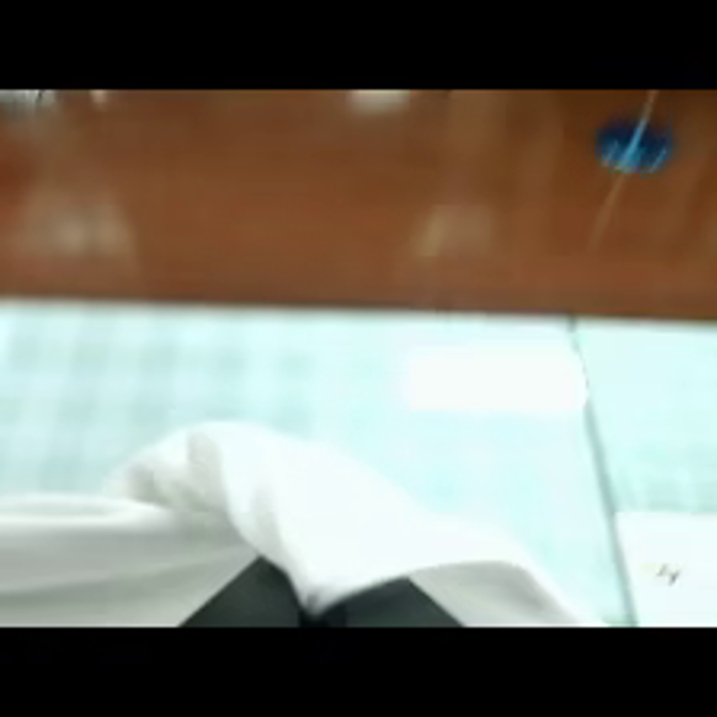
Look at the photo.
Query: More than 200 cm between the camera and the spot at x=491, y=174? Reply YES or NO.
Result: NO.
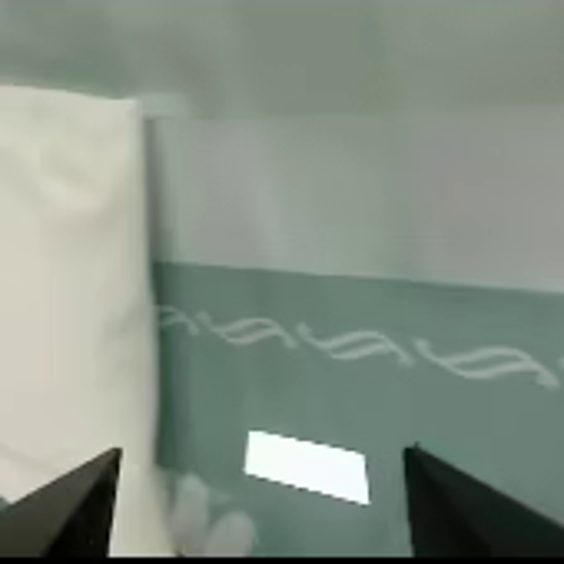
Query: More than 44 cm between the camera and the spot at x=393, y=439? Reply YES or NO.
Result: NO.
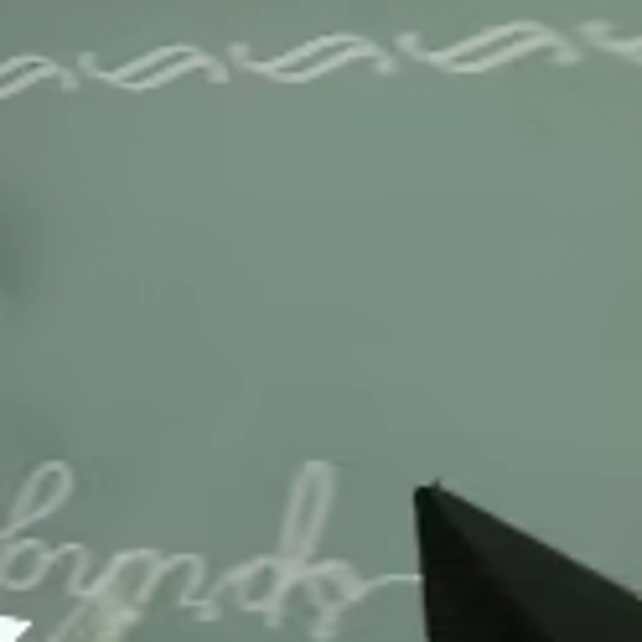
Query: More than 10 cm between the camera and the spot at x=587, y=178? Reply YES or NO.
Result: YES.
